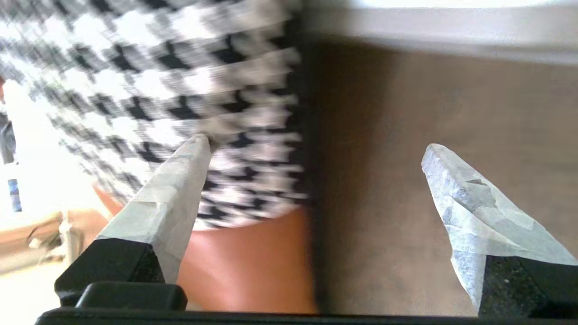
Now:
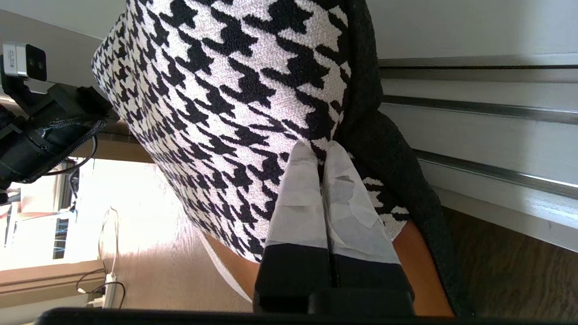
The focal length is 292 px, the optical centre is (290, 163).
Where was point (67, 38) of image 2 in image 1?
out of view
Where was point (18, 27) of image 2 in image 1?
out of view
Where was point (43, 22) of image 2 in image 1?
out of view
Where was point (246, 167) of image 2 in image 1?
moved
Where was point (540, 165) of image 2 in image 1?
out of view
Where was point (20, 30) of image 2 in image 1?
out of view
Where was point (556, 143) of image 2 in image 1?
out of view
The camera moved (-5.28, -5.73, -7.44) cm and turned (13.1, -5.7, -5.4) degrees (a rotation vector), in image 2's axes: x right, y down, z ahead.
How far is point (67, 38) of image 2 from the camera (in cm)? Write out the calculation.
Same point in image 1: out of view, so can't triangulate
Estimated depth: about 46.1 cm
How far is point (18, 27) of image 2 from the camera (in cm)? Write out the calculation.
Same point in image 1: out of view, so can't triangulate
Estimated depth: about 42.6 cm
